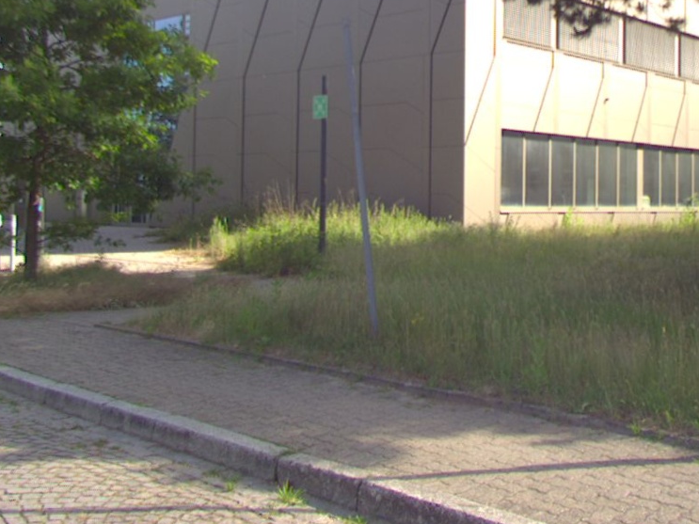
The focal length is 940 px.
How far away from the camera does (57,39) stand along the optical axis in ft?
43.7

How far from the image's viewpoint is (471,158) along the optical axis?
23.8m

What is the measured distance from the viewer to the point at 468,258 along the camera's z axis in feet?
59.1

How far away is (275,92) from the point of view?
2941 cm

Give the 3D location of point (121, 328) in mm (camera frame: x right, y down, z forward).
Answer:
(-2316, 648, 10098)

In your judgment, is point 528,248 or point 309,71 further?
point 309,71

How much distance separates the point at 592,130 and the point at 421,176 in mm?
6458

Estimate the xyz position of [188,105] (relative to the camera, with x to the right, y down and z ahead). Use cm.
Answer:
(-228, -219, 1367)

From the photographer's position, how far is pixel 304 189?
93.1ft

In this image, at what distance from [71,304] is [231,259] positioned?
7.62 metres

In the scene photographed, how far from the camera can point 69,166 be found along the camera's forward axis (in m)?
15.0

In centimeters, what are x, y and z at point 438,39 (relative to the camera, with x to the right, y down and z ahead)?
(236, -568, 2423)

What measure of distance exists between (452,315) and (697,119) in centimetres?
2729

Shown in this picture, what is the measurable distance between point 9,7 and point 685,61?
2596cm

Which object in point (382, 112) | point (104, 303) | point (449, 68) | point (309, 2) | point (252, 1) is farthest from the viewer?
point (252, 1)

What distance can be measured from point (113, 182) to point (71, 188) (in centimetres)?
185

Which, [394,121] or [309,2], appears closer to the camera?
[394,121]

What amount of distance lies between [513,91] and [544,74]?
1.69m

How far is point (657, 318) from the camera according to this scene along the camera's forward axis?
8.47 metres

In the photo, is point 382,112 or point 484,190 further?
point 382,112

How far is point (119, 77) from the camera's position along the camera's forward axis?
13000 mm

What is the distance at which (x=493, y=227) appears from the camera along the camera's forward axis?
2260 cm

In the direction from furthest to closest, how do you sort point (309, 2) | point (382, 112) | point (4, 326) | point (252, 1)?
point (252, 1) → point (309, 2) → point (382, 112) → point (4, 326)
